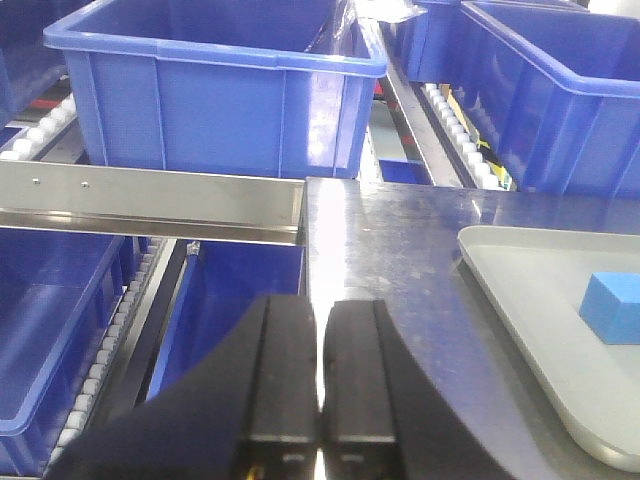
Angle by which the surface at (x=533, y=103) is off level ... 84 degrees
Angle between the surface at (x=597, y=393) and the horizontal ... 2 degrees
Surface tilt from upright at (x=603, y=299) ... 1 degree
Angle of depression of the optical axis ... 29 degrees
